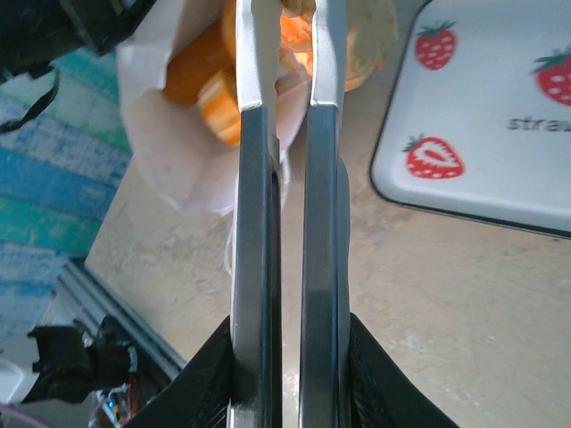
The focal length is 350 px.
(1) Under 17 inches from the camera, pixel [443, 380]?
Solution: yes
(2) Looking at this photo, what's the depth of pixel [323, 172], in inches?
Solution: about 3.3 inches
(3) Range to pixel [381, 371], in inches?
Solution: about 2.6 inches
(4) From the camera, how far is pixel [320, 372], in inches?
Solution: about 2.9 inches
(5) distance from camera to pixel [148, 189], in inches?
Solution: about 25.1 inches
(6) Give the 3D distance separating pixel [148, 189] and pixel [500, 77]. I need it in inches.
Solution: about 21.9 inches
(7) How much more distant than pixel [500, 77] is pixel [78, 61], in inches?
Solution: about 11.1 inches
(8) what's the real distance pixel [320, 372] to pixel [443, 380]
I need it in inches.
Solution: about 11.6 inches
